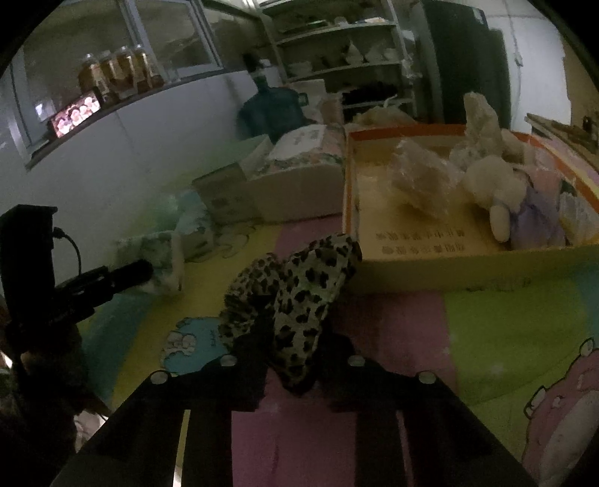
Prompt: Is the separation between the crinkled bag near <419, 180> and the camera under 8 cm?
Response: No.

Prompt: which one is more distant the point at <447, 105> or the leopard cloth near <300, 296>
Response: The point at <447, 105>.

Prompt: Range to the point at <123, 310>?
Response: About 21.3 cm.

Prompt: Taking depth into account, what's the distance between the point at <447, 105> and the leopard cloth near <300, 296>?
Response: About 193.6 cm.

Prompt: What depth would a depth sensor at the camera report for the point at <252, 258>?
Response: About 20.2 cm.

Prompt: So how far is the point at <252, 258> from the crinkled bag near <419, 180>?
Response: About 15.5 cm.

